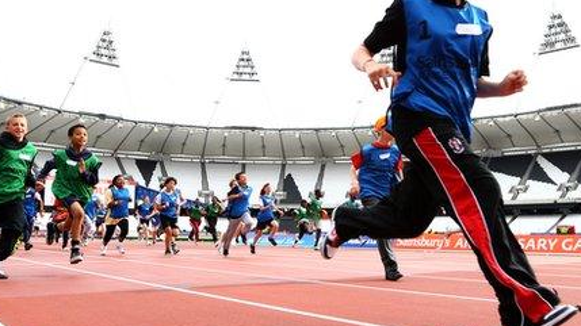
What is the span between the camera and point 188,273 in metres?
8.42

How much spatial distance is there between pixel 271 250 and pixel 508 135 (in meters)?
32.5

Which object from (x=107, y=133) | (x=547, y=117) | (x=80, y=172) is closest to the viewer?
(x=80, y=172)

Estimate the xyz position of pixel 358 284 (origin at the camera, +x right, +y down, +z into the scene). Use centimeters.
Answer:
(77, 138, 691)

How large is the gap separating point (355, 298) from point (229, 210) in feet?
31.4

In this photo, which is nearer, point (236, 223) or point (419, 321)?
point (419, 321)

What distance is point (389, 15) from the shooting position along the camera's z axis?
124 inches

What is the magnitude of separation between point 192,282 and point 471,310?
11.8ft

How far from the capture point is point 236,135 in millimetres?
56401

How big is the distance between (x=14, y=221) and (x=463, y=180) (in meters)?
6.31

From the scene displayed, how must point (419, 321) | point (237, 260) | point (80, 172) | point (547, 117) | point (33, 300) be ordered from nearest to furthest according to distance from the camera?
point (419, 321) → point (33, 300) → point (80, 172) → point (237, 260) → point (547, 117)

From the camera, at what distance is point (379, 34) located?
3158mm

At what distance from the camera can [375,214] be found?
354cm

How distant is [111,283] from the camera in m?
6.85

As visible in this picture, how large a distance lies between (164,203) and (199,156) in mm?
44281

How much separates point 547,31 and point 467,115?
168 ft

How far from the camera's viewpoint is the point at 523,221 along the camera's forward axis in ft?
140

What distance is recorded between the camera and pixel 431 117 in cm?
298

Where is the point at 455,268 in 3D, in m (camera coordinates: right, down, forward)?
(2.89, 1.84, 10.56)

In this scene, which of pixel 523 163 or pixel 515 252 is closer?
pixel 515 252

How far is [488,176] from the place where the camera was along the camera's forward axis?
9.22 feet

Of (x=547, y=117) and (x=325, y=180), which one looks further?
(x=325, y=180)

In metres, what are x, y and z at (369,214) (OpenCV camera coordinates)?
(0.47, 0.31, 3.61)
